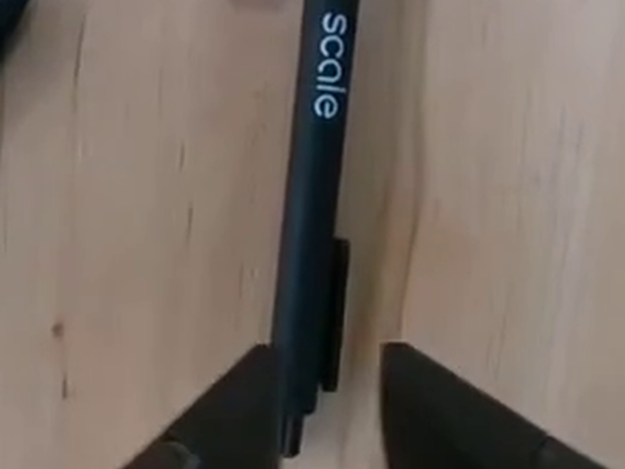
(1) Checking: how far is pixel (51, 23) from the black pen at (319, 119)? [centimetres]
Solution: approx 5.3 centimeters
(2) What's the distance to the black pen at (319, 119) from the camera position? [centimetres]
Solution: 12.2 centimeters, roughly.
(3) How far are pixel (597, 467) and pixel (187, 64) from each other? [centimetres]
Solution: Roughly 9.8 centimeters in a straight line.
